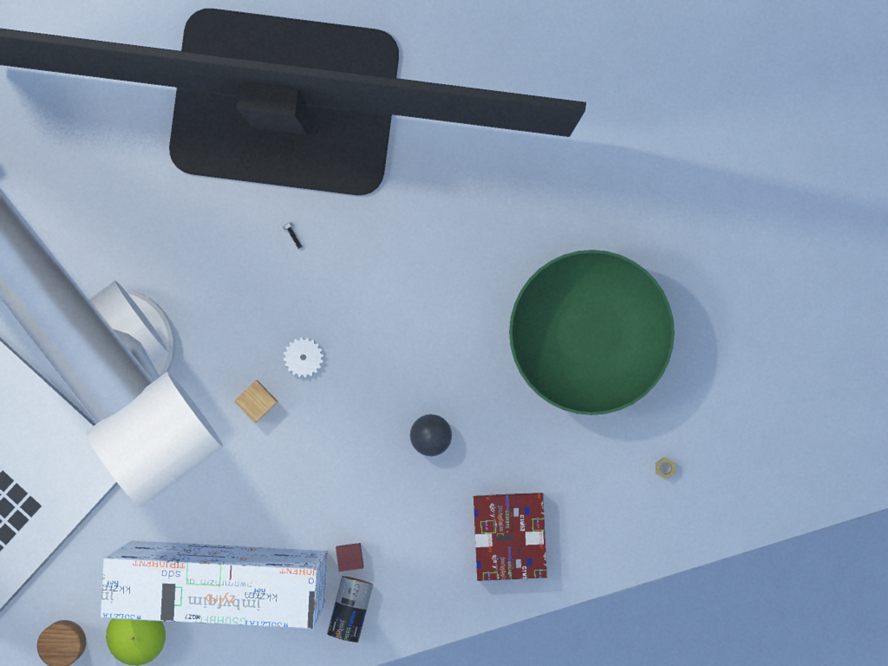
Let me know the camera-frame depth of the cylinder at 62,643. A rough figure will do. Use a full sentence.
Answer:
From where the picture was taken, the cylinder at 62,643 is about 11 feet away.
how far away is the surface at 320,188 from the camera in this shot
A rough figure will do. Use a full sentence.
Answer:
The surface at 320,188 sits 11 feet from the camera.
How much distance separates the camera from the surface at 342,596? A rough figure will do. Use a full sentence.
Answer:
The surface at 342,596 appears at a camera distance of 11 feet.
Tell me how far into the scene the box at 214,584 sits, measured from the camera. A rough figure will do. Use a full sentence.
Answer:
The depth at the box at 214,584 is 10 feet.
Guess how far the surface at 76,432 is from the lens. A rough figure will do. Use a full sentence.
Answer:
The distance between the lens and the surface at 76,432 is 11 feet.
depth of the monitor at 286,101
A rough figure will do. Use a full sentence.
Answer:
From the viewpoint of this photo, the monitor at 286,101 is 10 feet away.
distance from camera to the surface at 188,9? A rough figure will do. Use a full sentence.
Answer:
Judging by eye, the surface at 188,9 is 11 feet from the camera.
